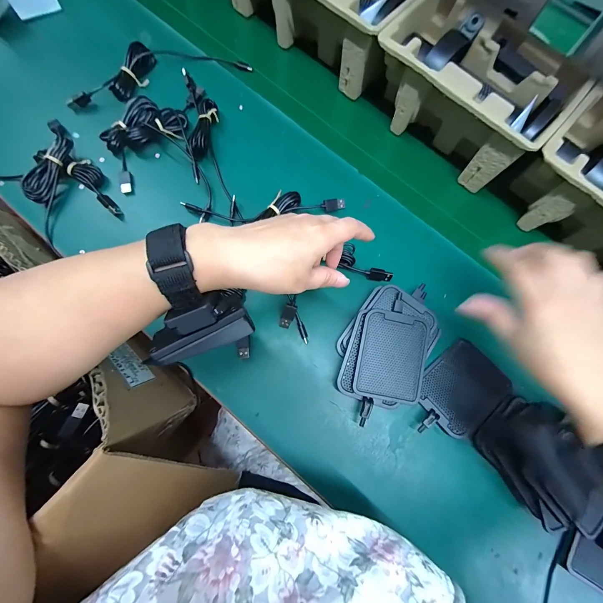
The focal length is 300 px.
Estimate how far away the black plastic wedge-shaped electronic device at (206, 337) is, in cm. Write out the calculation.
Opposite edges: (151, 346), (254, 326)
Real size ≈ 7.3 cm
Size in the image = √((254 - 151)² + (346 - 326)²) = 105 px
Distance = focal length · real size / size in the image = 300 · 7.3 / 105 = 20.9 cm
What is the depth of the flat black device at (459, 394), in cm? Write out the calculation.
Opposite edges: (418, 431), (490, 360)
Real size ≈ 11.8 cm
Size in the image = √((490 - 418)² + (431 - 360)²) = 101 px
Distance = focal length · real size / size in the image = 300 · 11.8 / 101 = 35.0 cm
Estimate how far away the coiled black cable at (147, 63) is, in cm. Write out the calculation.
Opposite edges: (68, 106), (248, 64)
Real size ≈ 26.5 cm
Size in the image = √((248 - 68)² + (106 - 64)²) = 185 px
Distance = focal length · real size / size in the image = 300 · 26.5 / 185 = 43.0 cm
